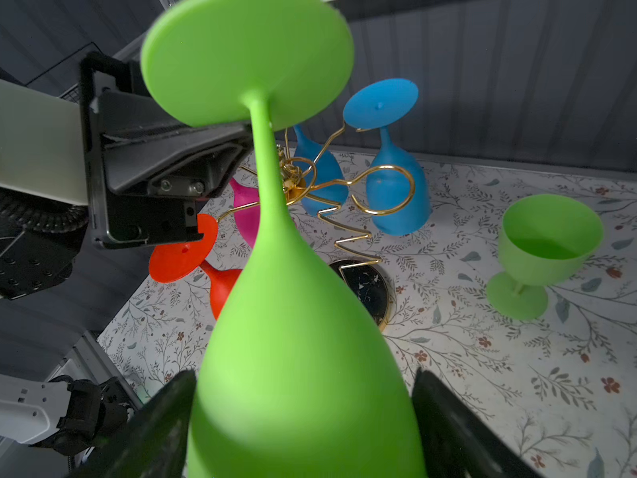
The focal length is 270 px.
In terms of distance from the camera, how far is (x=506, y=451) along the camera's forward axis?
63 mm

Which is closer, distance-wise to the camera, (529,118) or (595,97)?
(595,97)

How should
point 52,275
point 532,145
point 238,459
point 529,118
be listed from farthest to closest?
point 532,145, point 529,118, point 52,275, point 238,459

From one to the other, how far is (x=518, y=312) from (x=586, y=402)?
0.364 ft

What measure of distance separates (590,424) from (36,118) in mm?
554

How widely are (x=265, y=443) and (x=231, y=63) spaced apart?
0.100 meters

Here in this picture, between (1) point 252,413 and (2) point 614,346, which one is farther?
(2) point 614,346

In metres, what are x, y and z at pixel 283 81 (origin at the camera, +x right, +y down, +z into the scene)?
(-0.013, -0.054, 0.096)

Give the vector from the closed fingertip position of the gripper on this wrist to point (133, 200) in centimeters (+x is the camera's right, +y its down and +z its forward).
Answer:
(-9.9, -6.9, 4.7)

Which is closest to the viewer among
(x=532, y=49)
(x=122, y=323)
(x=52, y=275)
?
(x=52, y=275)

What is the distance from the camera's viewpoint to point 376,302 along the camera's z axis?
18.36 inches

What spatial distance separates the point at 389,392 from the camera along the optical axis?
73 mm

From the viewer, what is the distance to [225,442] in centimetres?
6.4

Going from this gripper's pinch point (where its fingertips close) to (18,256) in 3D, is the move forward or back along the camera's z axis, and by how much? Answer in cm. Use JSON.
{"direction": "forward", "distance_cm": 8.7}

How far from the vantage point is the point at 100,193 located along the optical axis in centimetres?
13.2

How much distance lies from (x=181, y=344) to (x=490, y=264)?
62.0cm

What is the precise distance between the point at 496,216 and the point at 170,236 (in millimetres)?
536

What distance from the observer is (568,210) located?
312 millimetres

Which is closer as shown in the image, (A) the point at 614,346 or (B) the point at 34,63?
(A) the point at 614,346

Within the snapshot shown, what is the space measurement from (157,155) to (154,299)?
676 millimetres

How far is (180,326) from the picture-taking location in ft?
1.960

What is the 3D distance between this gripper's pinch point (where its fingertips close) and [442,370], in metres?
0.378

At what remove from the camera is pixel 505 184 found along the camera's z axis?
529 mm

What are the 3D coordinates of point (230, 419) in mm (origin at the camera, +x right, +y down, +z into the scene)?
(-22, 41, 65)

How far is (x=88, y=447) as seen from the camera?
450 mm

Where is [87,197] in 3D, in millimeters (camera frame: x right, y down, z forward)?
(-128, -22, 142)

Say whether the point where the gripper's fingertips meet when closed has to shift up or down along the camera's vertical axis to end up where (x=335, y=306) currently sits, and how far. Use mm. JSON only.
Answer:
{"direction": "up", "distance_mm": 31}
